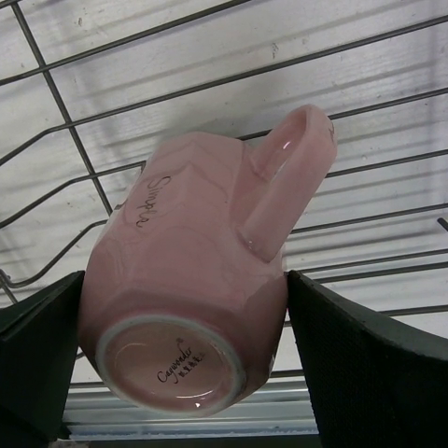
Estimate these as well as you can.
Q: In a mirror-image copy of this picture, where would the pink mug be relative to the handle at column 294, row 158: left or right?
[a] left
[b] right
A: [b]
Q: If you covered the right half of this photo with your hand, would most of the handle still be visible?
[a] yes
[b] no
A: [b]
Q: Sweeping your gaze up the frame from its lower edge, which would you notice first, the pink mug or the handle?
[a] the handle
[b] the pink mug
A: [b]
